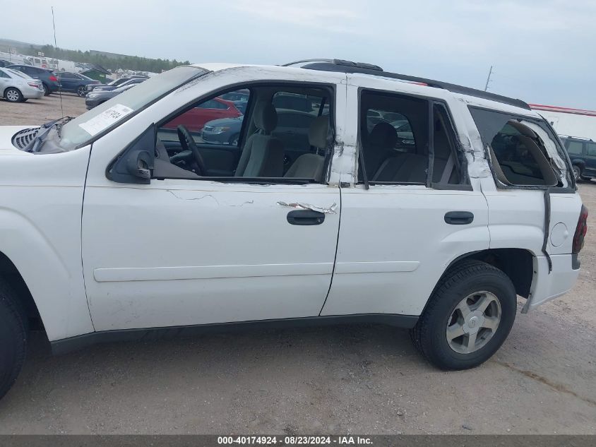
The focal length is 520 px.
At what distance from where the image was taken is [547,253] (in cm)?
368

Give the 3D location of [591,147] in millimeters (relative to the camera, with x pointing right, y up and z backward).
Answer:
(10494, 2703, -18727)

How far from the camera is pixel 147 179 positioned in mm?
2645

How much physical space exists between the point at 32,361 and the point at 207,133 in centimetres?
297

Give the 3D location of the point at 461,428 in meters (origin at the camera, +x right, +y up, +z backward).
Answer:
(0.96, -1.20, -3.08)

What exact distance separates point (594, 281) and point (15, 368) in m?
5.88

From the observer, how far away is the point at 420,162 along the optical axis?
12.2ft

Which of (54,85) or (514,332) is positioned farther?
(54,85)

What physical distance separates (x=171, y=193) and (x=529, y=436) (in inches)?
98.2

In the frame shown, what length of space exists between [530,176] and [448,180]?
0.86 m

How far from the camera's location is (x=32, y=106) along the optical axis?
841 inches

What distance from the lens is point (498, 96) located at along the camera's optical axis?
3.84 metres

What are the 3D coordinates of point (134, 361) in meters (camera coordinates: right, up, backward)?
(-1.07, -0.90, -3.41)

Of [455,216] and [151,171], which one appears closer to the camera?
[151,171]

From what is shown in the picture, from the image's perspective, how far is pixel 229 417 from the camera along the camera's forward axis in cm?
294

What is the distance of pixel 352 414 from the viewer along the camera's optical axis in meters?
3.09

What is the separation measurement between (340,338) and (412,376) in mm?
668

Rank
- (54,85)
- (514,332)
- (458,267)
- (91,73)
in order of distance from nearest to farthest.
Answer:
(458,267) → (514,332) → (54,85) → (91,73)

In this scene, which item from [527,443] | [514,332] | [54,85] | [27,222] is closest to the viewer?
[27,222]

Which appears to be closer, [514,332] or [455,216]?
[455,216]

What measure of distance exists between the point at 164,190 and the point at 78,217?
44cm

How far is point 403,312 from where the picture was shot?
11.2ft

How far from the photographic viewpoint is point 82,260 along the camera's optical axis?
260 cm
